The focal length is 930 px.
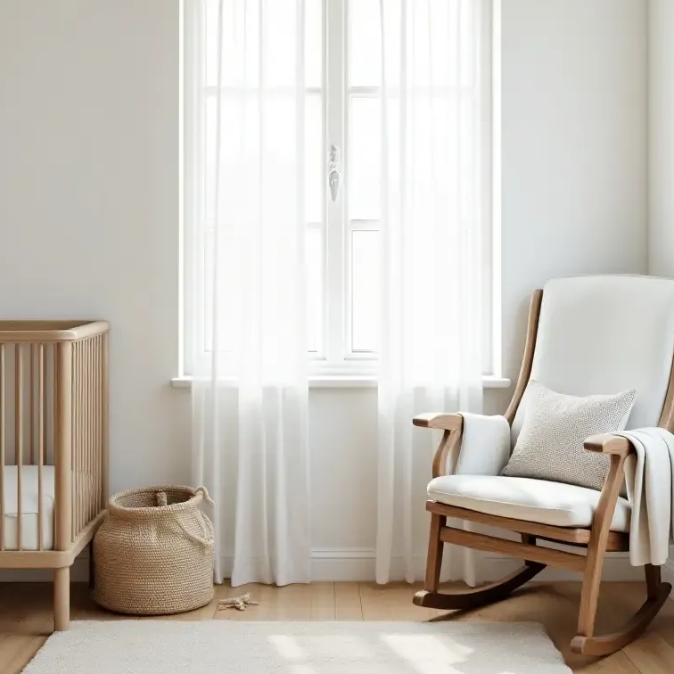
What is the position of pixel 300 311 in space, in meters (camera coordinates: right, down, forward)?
(-0.12, -0.09, 3.13)

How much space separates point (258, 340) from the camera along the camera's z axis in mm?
3101

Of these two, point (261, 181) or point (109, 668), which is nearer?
point (109, 668)

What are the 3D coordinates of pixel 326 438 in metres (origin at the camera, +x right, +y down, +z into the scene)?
(-0.04, 0.35, 3.25)

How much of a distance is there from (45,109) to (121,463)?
1241mm

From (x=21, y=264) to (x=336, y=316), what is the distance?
110 centimetres

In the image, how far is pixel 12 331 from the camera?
2.86m

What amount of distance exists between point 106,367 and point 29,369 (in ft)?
0.86

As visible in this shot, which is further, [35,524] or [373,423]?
[373,423]

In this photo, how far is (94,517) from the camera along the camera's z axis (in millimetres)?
3050

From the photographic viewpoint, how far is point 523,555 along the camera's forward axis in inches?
102

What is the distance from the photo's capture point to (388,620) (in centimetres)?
281

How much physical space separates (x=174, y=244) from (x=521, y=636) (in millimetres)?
1677

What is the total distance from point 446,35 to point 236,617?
2.00 metres

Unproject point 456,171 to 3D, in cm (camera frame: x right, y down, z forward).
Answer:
(40, -56, 312)

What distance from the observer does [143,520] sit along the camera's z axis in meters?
2.84

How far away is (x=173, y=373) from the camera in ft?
10.6

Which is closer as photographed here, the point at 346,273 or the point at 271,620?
the point at 271,620

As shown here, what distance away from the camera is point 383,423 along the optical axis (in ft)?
10.3

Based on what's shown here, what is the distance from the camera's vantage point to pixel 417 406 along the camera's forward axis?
3178 mm

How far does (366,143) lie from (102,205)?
957mm
